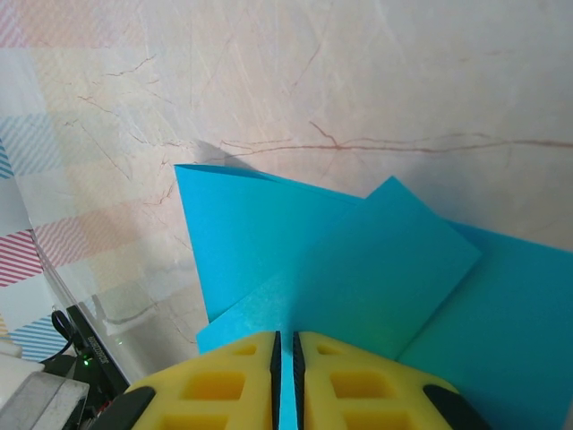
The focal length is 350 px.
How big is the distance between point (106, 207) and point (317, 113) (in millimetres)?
163

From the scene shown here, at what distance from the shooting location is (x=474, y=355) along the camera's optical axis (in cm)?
5.9

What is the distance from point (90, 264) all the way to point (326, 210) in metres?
0.26

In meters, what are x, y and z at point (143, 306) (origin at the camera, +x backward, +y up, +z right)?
(-0.198, -0.051, -0.078)

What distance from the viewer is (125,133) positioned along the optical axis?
13.9 centimetres

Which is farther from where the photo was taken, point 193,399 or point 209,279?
point 209,279

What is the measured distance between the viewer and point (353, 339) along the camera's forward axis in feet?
0.26

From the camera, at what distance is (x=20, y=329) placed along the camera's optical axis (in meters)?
0.60

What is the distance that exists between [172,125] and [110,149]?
64mm

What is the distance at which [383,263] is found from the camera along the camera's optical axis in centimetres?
6.6

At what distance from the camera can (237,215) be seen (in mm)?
93

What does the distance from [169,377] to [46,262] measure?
550mm

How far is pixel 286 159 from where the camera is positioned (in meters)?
0.08

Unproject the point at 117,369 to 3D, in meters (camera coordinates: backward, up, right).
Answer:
(-0.343, -0.150, -0.162)

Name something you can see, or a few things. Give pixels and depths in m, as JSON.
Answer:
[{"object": "paper", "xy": [357, 268], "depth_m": 0.070}]

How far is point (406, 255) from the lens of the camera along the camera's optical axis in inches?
2.43

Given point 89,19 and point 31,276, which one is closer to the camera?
point 89,19

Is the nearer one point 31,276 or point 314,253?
point 314,253
